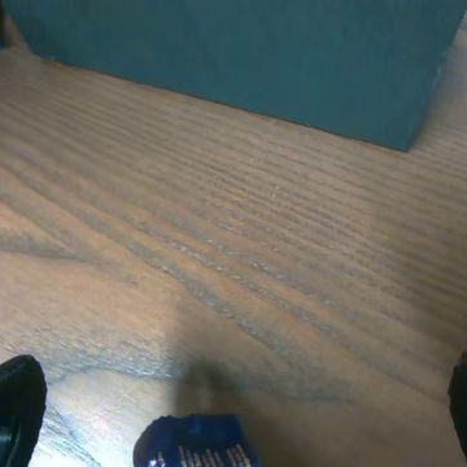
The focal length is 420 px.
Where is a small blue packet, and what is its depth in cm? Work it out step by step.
Pixel: (193, 440)
Edge pixels: (139, 441), (245, 441)
Apparent span = 245 - 139 = 106 px
Physical span ≈ 3.1 cm
Depth = focal length × physical span / apparent span = 420 × 3.1 / 106 = 12.3 cm
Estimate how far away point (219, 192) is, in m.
0.181
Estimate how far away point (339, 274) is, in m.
0.161
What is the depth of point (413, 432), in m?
0.134
